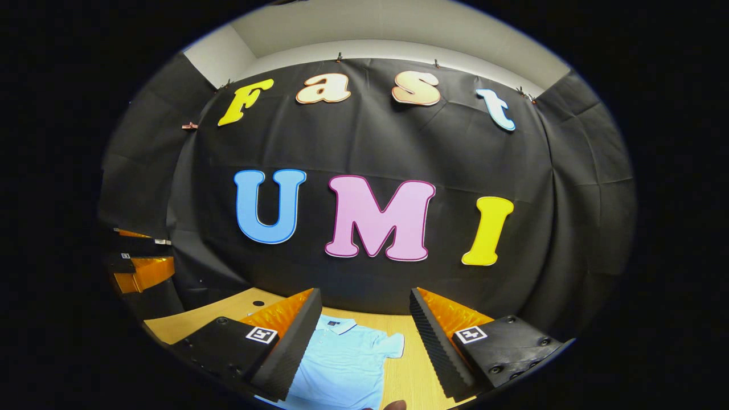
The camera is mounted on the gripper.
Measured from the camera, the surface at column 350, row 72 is 23 inches away.
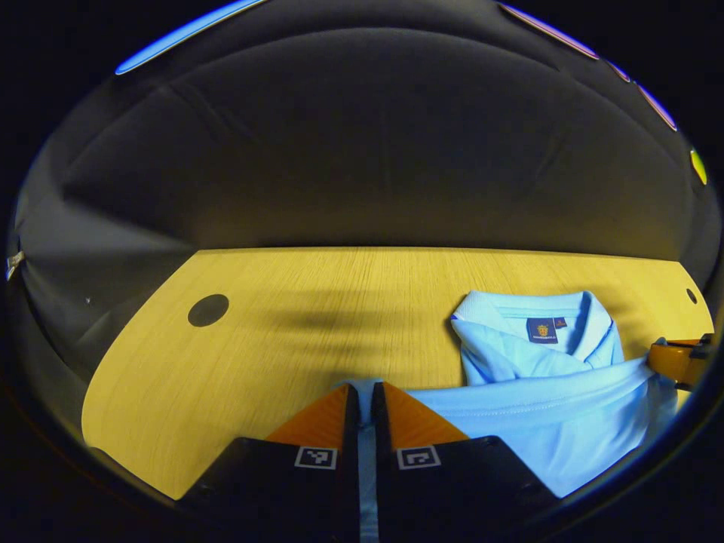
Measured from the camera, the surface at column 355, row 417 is 4 inches away.
